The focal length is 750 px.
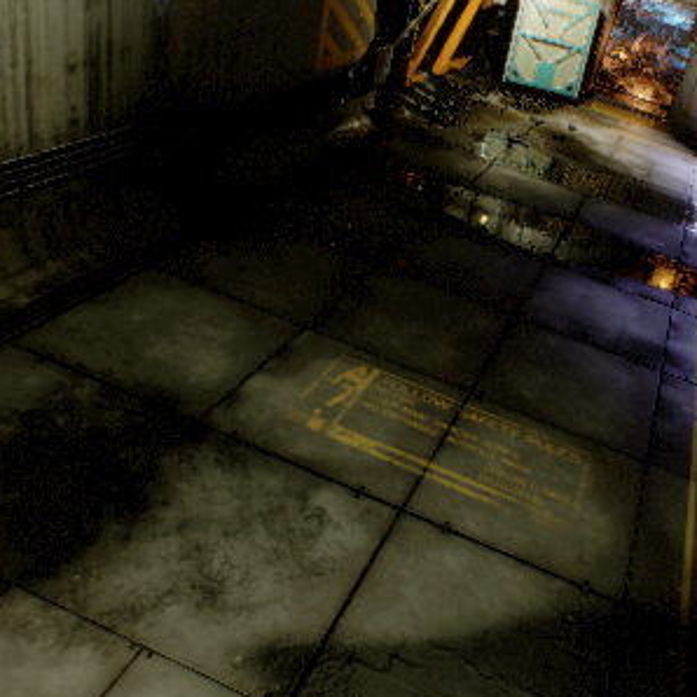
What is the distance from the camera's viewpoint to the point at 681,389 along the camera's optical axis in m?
6.57

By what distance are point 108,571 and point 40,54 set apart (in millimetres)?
3753

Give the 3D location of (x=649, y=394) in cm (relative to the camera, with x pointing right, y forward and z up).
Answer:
(273, 642, -41)

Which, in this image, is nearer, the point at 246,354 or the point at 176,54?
the point at 246,354

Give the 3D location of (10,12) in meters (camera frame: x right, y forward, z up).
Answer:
(-2.21, 5.42, 2.28)

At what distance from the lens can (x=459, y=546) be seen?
4.68m

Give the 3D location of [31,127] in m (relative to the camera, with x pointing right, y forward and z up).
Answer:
(-2.28, 6.00, 1.66)

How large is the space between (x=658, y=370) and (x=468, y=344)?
74.5 inches

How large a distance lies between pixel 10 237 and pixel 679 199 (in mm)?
9444

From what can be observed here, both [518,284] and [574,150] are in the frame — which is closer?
[518,284]

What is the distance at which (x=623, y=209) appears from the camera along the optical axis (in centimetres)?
1037

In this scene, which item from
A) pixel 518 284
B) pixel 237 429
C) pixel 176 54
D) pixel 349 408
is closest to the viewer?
pixel 237 429

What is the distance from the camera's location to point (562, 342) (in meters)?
6.93

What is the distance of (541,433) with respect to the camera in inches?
225

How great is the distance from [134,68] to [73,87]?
689mm

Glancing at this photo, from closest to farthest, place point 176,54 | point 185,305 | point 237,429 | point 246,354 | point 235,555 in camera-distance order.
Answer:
point 235,555 → point 237,429 → point 246,354 → point 185,305 → point 176,54

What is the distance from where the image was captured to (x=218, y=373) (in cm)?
577

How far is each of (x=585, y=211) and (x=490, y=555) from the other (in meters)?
6.70

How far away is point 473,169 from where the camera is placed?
1056cm

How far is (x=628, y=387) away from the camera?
21.2ft

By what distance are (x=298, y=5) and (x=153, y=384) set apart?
5218 millimetres

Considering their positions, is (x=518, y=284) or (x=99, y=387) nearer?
(x=99, y=387)

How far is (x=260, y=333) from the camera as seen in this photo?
628 cm
